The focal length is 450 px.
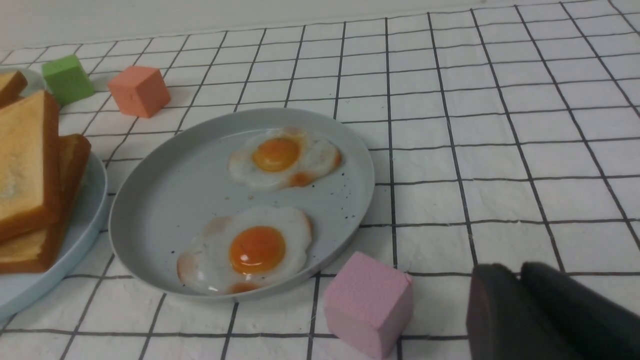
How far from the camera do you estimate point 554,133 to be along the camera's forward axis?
0.35 meters

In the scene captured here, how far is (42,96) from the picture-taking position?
1.140 ft

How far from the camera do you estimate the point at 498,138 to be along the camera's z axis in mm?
357

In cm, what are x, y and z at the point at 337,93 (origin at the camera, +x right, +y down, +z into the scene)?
(0.8, -9.0, 43.3)

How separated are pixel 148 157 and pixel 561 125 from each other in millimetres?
327

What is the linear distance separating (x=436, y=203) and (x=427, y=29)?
0.27m

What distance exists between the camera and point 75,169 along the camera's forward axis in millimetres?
354

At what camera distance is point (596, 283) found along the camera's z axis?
0.26m

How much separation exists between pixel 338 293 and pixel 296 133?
0.18 metres

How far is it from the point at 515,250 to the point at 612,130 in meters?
0.15

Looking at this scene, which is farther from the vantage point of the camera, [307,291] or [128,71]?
[128,71]

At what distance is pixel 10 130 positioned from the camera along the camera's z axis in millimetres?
336

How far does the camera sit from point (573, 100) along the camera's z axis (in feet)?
1.25

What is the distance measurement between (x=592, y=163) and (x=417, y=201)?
128 millimetres

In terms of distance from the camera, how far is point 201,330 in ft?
0.88

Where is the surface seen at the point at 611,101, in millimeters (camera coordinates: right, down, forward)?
(230, -71, 373)

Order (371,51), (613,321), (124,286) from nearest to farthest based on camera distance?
(613,321)
(124,286)
(371,51)

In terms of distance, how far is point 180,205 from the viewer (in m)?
0.34

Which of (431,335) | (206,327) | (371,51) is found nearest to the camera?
(431,335)

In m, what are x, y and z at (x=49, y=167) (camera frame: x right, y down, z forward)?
(-0.193, -0.014, 0.314)

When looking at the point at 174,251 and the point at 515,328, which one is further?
the point at 174,251

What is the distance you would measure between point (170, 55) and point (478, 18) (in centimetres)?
35.3

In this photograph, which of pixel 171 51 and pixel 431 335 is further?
pixel 171 51
